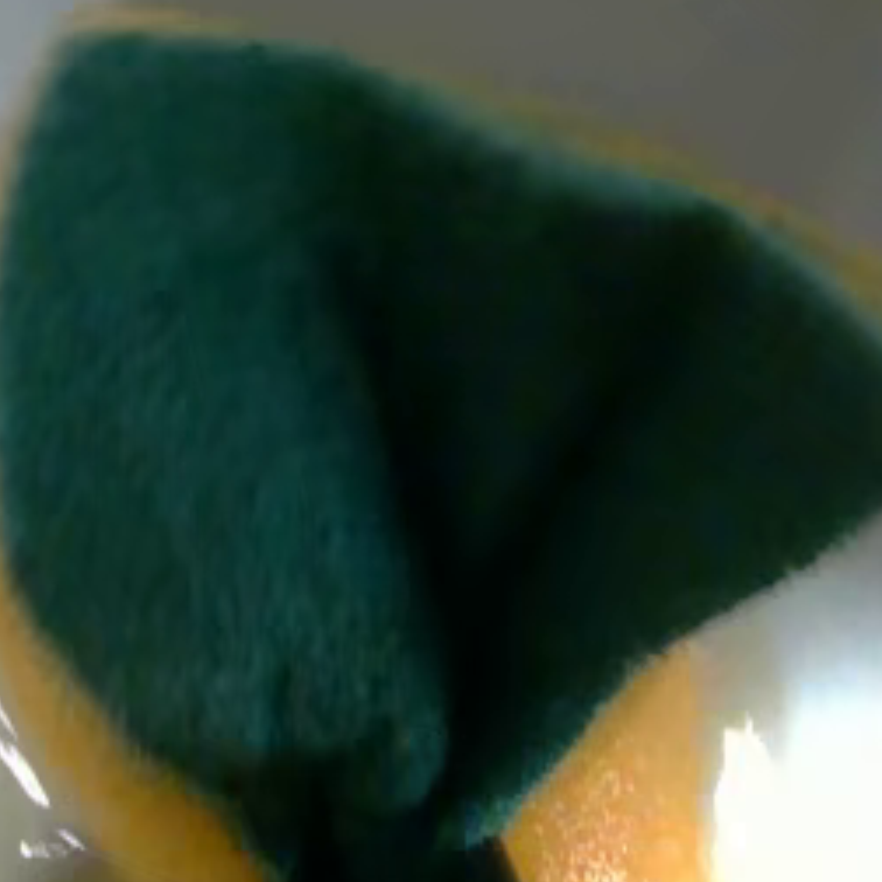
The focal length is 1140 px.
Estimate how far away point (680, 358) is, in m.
0.112
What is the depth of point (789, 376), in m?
0.116
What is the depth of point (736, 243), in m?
0.113
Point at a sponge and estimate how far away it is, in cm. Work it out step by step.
Location: (446, 400)
Opposite edges: (64, 53), (600, 709)
Apparent size = √((600 - 64)² + (709 - 53)²) = 847 px
Actual size ≈ 7.4 cm
Distance from the camera = focal length · actual size / apparent size = 1140 · 7.4 / 847 = 10.0 cm
